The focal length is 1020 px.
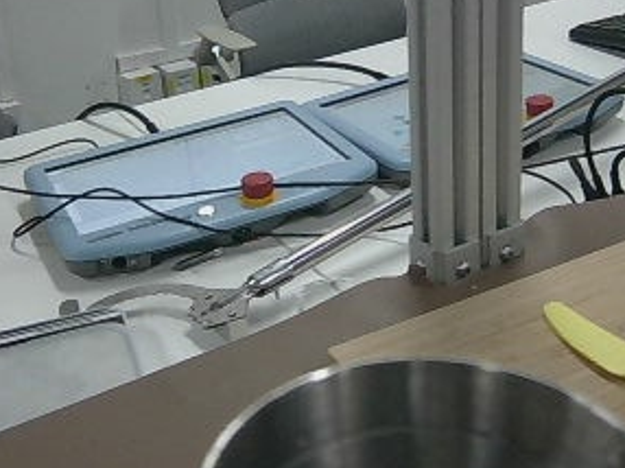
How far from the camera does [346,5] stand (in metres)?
2.116

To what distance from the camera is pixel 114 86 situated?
253.2 centimetres

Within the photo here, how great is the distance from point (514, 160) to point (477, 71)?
66 mm

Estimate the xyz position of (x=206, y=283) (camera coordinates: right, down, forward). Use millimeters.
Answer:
(-86, 39, 833)

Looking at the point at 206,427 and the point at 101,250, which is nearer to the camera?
the point at 206,427

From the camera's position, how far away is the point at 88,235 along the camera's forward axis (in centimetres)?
87.3

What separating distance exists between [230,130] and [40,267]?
10.29 inches

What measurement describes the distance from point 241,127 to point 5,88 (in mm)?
1502

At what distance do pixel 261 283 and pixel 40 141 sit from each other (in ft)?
1.562

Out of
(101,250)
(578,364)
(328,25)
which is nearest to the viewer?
(578,364)

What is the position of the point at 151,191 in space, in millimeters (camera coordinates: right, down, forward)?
(-147, -39, 933)

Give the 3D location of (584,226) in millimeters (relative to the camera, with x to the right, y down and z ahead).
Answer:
(176, -5, 657)

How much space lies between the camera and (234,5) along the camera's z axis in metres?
2.051

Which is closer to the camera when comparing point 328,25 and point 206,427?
point 206,427

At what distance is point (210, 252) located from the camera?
0.876 m

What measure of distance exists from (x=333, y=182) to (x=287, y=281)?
147 mm

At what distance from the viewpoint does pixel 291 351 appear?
0.561 m

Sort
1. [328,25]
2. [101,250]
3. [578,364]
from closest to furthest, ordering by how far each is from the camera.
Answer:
[578,364]
[101,250]
[328,25]

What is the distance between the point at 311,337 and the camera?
0.569 m

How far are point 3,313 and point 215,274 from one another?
0.171 meters

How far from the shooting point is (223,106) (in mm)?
1183

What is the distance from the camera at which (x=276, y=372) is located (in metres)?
0.544
